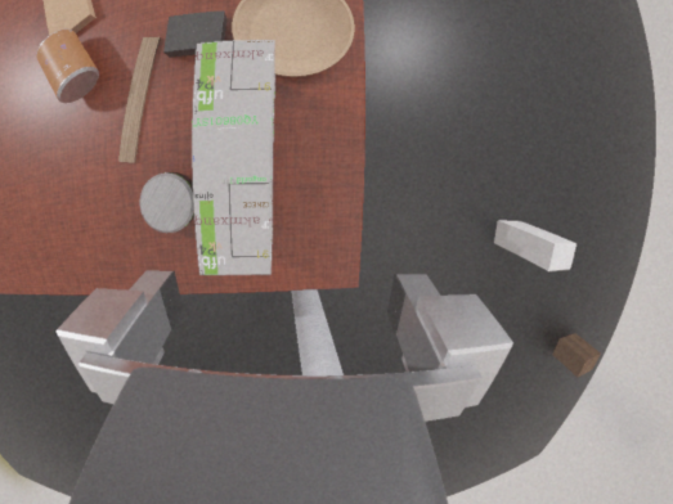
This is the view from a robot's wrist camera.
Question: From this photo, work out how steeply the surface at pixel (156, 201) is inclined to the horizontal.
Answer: ~0 degrees

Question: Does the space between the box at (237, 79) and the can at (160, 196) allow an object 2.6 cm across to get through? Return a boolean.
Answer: true

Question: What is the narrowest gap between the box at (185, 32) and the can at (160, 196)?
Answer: ~17.7 cm

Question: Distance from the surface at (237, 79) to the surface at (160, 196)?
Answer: ~21.3 cm

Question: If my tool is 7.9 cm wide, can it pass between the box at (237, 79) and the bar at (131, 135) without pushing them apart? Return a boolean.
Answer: true

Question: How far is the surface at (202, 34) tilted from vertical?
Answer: ~90 degrees

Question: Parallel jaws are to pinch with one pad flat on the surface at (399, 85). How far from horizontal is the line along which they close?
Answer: ~90 degrees

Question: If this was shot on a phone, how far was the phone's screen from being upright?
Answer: ~68 degrees

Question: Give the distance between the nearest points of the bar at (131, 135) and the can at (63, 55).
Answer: ~6.0 cm

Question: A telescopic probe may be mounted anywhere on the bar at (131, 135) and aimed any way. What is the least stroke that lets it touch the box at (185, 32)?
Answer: ~1.9 cm

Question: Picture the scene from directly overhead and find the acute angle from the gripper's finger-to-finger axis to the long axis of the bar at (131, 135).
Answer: ~79 degrees

